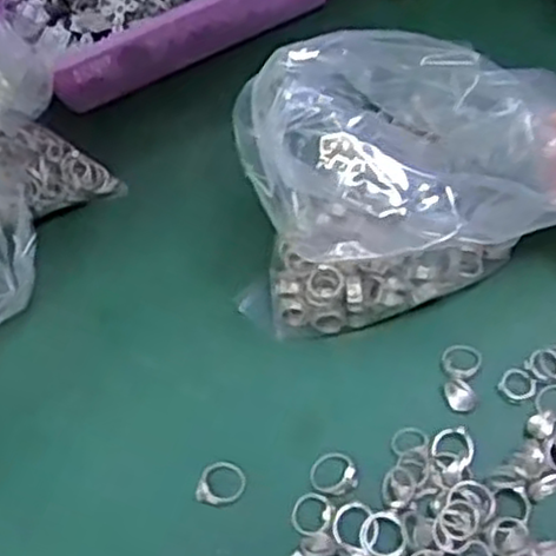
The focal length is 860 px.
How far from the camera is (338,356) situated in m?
0.550

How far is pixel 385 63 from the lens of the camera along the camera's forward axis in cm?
47.1

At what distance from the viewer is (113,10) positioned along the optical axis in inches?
27.56

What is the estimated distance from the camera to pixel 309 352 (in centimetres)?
55.4

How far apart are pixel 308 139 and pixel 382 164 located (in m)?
0.038

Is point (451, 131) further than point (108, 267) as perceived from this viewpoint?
No

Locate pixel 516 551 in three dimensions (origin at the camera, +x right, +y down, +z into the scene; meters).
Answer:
(0.129, 0.148, 0.463)

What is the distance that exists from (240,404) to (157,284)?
11.6 centimetres

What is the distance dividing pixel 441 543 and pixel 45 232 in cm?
34.5

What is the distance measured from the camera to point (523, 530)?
0.469 m

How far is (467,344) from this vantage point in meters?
0.543

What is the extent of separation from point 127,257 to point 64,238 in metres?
0.048

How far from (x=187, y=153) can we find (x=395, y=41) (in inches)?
9.79

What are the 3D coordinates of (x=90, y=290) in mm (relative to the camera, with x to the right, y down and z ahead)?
(-128, 8, 596)

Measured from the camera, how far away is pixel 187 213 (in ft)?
2.109

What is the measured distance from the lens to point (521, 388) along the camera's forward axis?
52.0 cm

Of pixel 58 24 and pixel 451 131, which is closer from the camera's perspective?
pixel 451 131

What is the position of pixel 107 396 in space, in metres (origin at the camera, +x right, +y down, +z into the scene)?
(-0.107, 0.074, 0.553)

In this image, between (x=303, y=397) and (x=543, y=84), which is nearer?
(x=543, y=84)

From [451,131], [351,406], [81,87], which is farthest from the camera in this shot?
[81,87]

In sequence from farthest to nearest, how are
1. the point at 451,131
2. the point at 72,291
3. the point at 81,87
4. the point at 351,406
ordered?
the point at 81,87 → the point at 72,291 → the point at 351,406 → the point at 451,131

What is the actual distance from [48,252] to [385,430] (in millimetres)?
267

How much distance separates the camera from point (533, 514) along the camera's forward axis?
47.6cm
